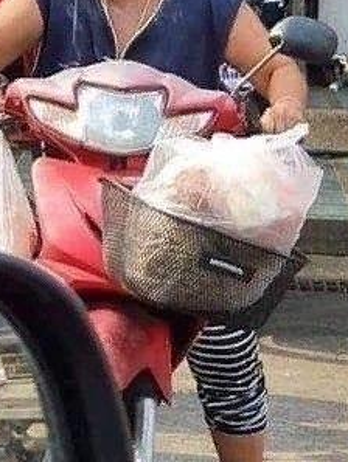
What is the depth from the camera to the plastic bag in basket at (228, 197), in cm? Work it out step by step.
Opposite edges: (133, 189), (319, 189)
Physical size across the view ≈ 36.5 cm
Apparent size = 319 - 133 = 186 px
Focal length ≈ 3130 px
Depth = focal length × physical size / apparent size = 3130 × 36.5 / 186 = 614.2 cm
